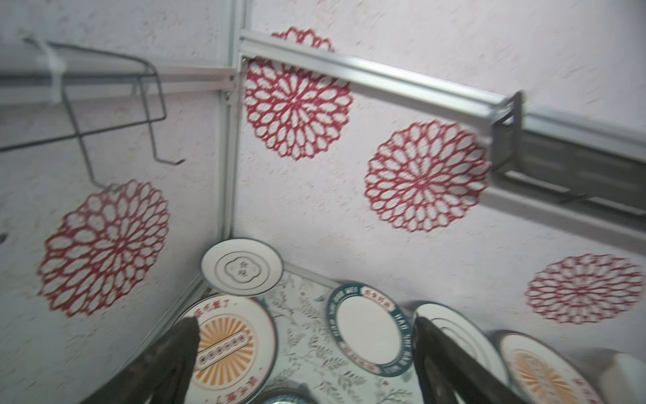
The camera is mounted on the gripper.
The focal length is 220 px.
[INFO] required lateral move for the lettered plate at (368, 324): right
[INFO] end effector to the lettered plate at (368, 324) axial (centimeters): 24.5
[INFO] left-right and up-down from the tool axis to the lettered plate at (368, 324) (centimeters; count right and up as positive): (13.9, -33.6)
